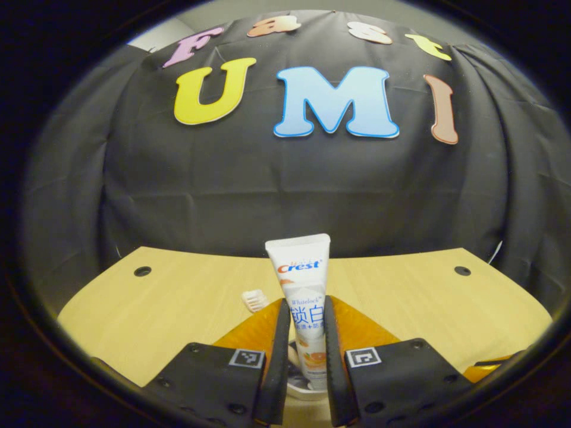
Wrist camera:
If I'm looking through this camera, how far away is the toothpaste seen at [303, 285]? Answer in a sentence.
The z-distance from the camera to the toothpaste seen at [303, 285] is 114 millimetres.
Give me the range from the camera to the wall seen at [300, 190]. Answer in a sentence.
Along the camera's viewing axis, the wall seen at [300, 190] is 562 millimetres out.
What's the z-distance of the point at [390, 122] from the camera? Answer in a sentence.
The camera's distance to the point at [390, 122] comes out to 477 millimetres.
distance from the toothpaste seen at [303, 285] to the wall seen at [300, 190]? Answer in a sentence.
From the toothpaste seen at [303, 285] to the wall seen at [300, 190] it is 468 millimetres.
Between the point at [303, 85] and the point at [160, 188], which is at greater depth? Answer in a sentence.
Ranking the point at [303, 85] and the point at [160, 188] by depth, the farther comes out as the point at [160, 188].
